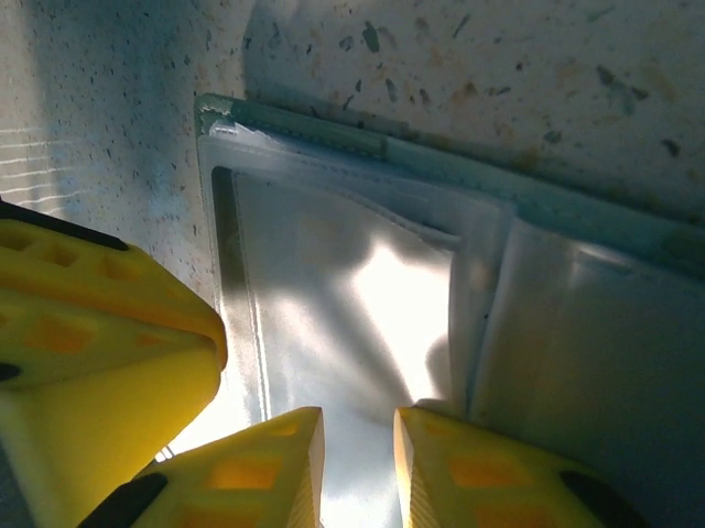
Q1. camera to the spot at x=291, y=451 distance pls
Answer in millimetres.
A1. 70 millimetres

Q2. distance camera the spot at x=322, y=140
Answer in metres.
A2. 0.088 metres

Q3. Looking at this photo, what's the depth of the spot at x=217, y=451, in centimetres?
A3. 7.1 centimetres

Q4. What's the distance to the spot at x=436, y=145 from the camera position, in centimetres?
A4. 7.1 centimetres

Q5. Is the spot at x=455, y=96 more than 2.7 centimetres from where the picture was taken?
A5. Yep

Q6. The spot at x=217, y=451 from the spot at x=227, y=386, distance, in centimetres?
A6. 9.4 centimetres

